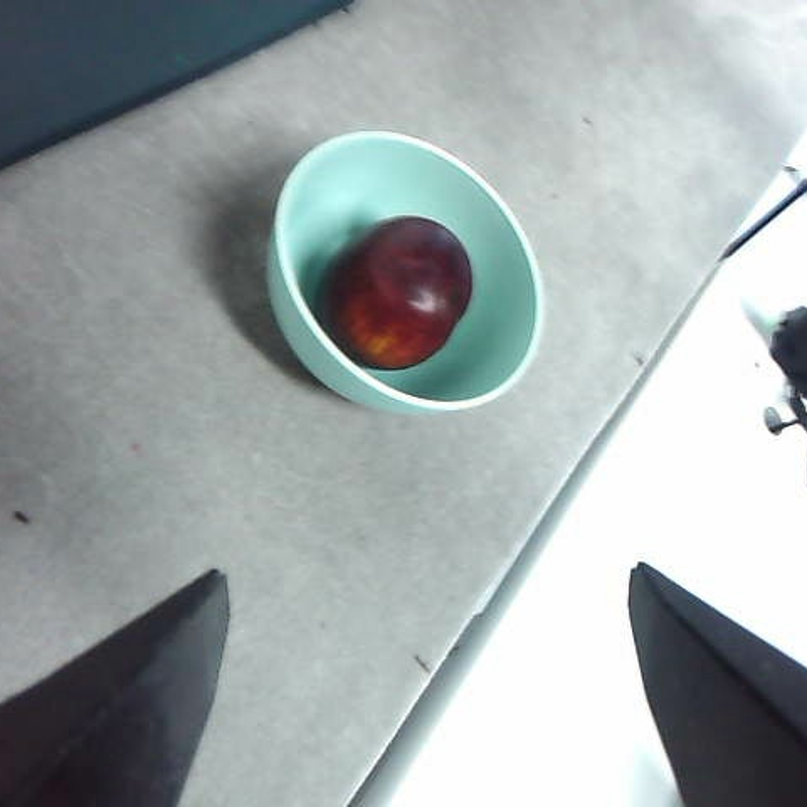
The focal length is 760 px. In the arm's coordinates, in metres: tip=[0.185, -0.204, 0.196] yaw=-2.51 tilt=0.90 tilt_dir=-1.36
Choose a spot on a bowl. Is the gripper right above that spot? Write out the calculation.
Bowl: pixel (321, 184)
Spot straight below the gripper: (204, 684)
Gap right in the image ~ 0.014 m
Gap up in the image ~ 0.190 m
Image right, in the arm's axes = (cos(yaw), sin(yaw)) = (cos(-2.51), sin(-2.51)) = (-0.807, -0.590)
Image up, in the arm's axes = (-sin(yaw), cos(yaw)) = (0.590, -0.807)
Move = gap right * image right + gap up * image up = 0.014 * (-0.807, -0.590) + 0.190 * (0.590, -0.807) = (0.101, -0.162) m
New position = tip + move = (0.185, -0.204) + (0.101, -0.162) = (0.286, -0.366) m
Distance to move = sqrt(0.101**2 + (-0.162)**2) = 0.191 m
Lined up (within 0.02 m)? 0.191 >= 0.02, so no
